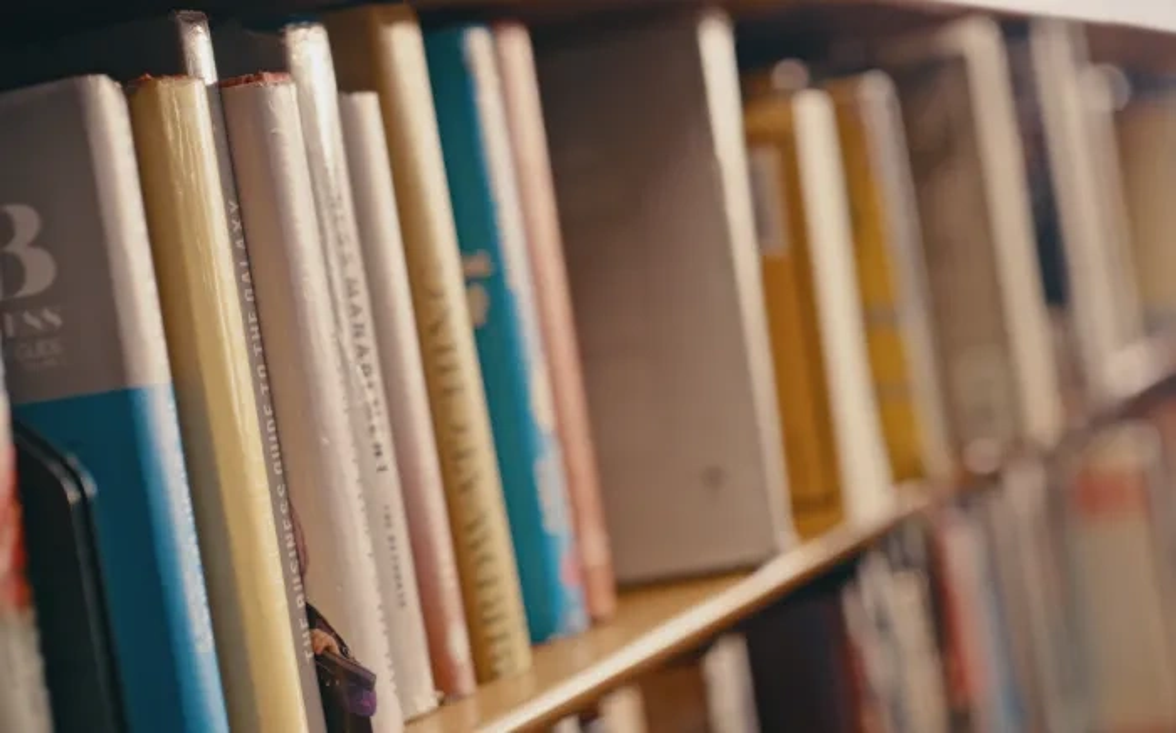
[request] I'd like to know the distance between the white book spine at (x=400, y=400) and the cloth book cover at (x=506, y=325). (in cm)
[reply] About 8.1 cm
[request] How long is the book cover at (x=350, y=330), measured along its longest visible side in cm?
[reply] About 23.1 cm
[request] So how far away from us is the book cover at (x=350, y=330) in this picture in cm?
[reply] About 73.7 cm
